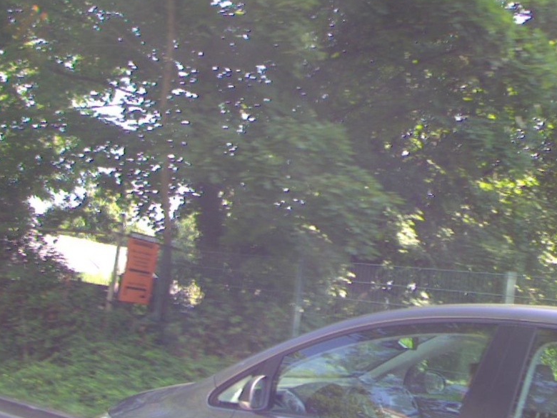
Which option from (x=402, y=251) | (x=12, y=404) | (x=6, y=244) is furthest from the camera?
(x=402, y=251)

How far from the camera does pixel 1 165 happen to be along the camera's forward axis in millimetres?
10499

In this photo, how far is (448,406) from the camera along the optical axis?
389 centimetres

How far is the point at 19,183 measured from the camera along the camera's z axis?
10458 mm

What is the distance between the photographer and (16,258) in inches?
407

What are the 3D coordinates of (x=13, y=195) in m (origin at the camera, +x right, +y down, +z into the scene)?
(-3.82, -0.16, 10.52)

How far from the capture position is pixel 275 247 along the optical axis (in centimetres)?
904

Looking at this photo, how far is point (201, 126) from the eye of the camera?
29.0ft

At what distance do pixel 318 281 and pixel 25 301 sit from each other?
3905mm

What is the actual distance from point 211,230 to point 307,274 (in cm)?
393

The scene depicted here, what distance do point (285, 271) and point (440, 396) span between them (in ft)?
15.3

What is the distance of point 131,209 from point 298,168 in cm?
536

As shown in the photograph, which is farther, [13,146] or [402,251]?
[402,251]

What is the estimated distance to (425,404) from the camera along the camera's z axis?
12.8 feet

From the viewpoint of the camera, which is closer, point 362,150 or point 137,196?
point 362,150

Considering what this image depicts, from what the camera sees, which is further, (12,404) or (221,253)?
(221,253)

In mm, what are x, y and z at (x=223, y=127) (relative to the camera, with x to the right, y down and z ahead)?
(-659, -940, 8935)

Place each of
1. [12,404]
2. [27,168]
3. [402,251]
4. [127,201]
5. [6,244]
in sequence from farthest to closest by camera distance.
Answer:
[402,251] → [127,201] → [27,168] → [6,244] → [12,404]

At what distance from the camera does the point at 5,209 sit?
10.2m

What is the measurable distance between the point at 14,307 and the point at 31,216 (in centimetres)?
283

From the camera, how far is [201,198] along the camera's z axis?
1261cm

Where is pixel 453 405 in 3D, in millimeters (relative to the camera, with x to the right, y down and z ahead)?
(1002, 1079, 3894)

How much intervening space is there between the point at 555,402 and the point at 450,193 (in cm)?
835
